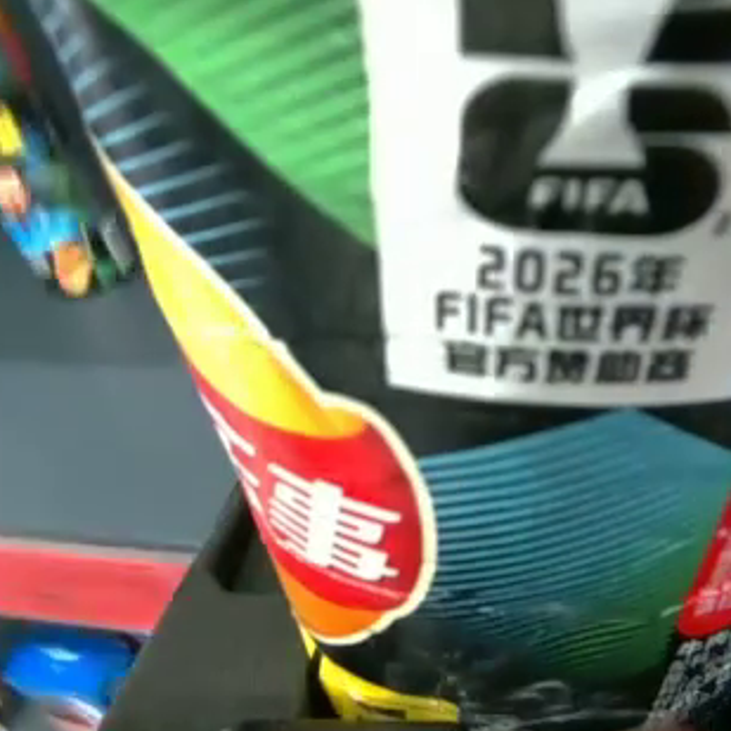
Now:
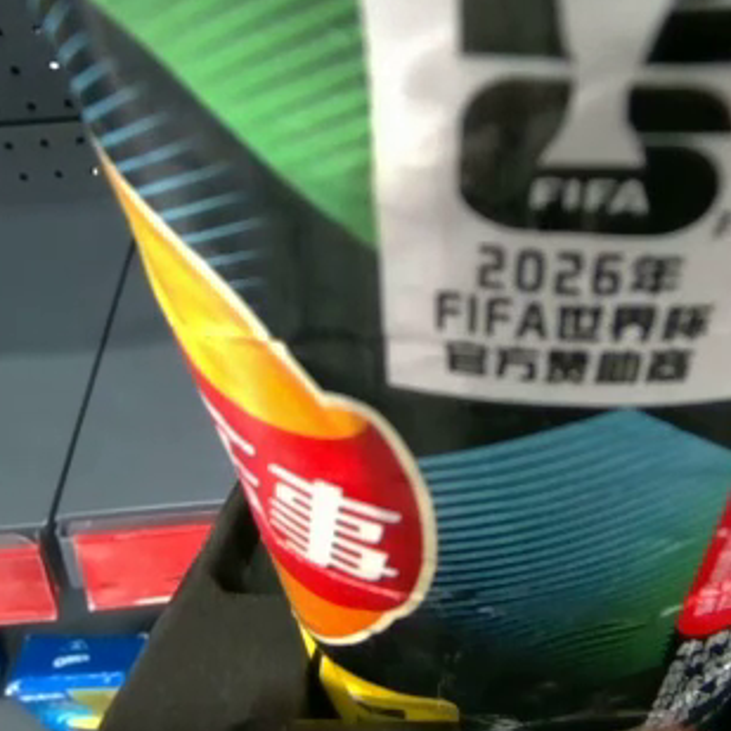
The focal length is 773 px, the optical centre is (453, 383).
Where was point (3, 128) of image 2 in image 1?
hidden
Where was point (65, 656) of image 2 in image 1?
hidden
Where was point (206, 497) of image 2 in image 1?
hidden
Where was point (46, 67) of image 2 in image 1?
hidden
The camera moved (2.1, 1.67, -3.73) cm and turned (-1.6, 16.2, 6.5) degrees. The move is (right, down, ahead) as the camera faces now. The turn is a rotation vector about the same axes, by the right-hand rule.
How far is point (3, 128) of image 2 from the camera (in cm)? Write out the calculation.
Same point in image 1: hidden, so can't triangulate
Depth by eye ≈ 48.2 cm
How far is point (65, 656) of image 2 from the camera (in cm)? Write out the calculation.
Same point in image 1: hidden, so can't triangulate
Depth by eye ≈ 61.6 cm
